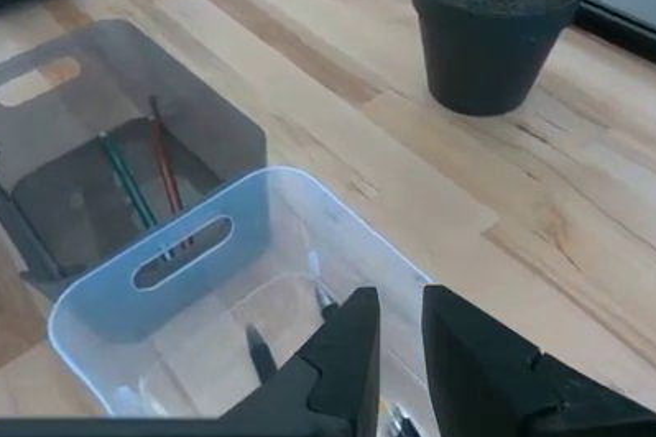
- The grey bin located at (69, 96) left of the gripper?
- Yep
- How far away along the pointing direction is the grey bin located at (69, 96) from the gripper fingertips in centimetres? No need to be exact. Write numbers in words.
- Thirty centimetres
